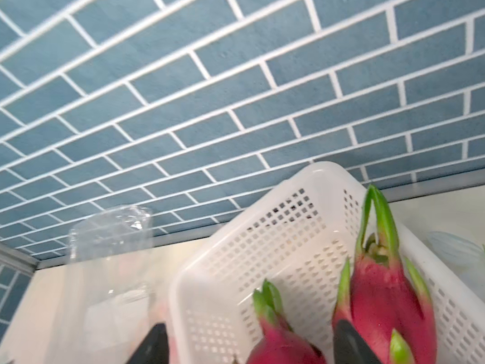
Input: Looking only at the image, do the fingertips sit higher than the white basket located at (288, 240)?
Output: no
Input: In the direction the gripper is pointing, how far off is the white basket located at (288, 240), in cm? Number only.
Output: 26.6
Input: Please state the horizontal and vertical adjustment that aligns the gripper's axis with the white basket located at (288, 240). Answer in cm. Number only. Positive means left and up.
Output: [-6.0, -19.3]
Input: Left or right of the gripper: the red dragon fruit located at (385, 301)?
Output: right
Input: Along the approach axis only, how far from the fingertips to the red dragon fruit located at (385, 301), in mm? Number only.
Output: 134
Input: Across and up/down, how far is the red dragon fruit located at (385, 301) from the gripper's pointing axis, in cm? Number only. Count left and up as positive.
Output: [-12.7, -14.4]
